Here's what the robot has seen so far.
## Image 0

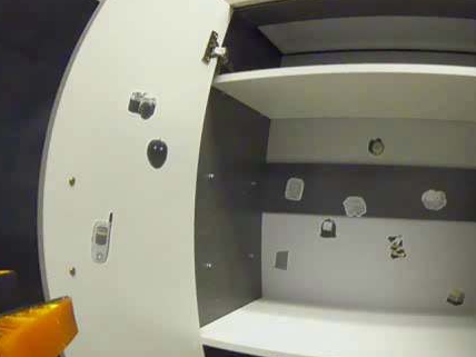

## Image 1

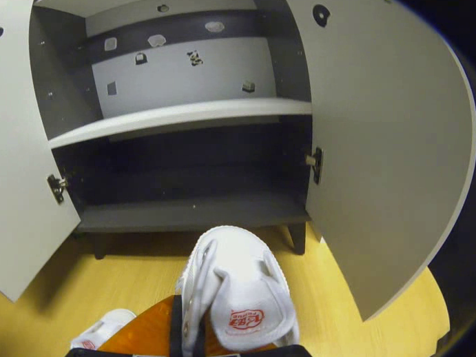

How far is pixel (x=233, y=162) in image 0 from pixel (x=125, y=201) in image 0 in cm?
Just about 28.4cm.
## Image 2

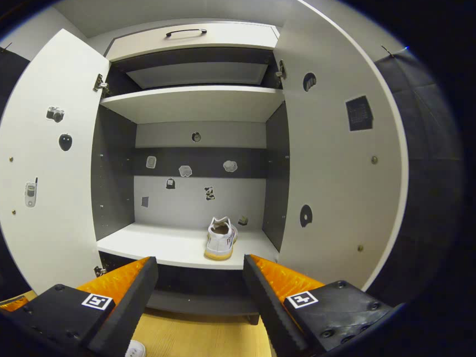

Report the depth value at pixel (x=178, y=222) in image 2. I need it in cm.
I'd estimate 62.2cm.
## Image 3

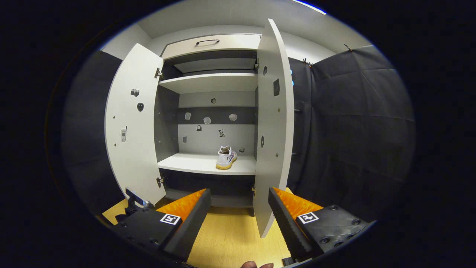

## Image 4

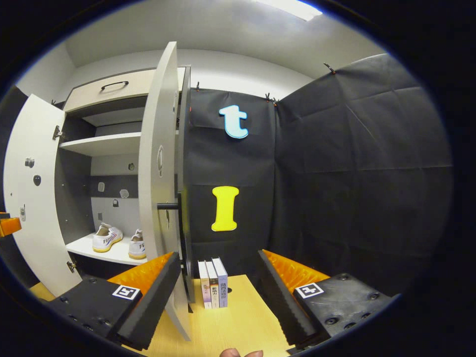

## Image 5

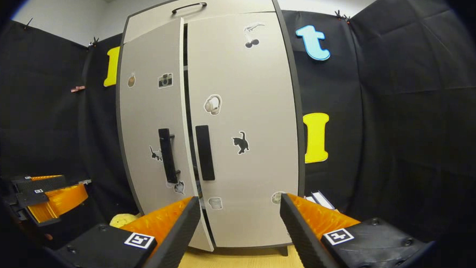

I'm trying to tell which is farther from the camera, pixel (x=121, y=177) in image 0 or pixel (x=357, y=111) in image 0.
That would be pixel (x=357, y=111) in image 0.
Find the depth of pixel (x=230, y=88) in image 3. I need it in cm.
Approximately 62.4cm.
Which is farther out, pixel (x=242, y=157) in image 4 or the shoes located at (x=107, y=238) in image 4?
Pixel (x=242, y=157) in image 4 is further away.
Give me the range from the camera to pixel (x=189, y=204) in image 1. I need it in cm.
About 42.8cm.
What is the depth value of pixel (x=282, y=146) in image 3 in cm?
Approximately 20.6cm.
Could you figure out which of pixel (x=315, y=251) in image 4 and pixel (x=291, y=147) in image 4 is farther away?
Probably pixel (x=291, y=147) in image 4.
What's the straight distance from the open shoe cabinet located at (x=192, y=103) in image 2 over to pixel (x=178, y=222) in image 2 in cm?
Just about 47.8cm.
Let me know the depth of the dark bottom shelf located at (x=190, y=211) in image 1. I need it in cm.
Roughly 40.2cm.
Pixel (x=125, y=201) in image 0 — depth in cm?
42.3cm.
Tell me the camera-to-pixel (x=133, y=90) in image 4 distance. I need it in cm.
About 36.2cm.
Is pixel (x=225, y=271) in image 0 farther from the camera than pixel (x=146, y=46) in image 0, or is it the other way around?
Pixel (x=225, y=271) in image 0.
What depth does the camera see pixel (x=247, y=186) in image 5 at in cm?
I'd say 41.4cm.
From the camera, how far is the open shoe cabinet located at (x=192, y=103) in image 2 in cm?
About 43.3cm.
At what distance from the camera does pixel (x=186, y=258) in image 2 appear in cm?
Estimated at 37.5cm.
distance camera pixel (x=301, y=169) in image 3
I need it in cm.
Its depth is about 106.2cm.
